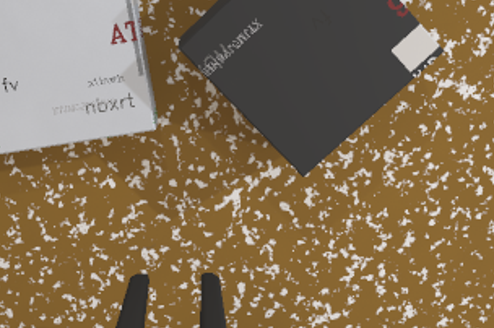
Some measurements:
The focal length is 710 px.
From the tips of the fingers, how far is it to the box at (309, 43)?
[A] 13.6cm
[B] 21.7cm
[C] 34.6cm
[A] 13.6cm
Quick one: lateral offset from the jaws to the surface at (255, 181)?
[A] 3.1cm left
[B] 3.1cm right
[B] 3.1cm right
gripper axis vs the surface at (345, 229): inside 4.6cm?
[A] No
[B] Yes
[A] No
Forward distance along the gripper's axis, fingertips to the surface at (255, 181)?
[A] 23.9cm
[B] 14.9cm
[B] 14.9cm
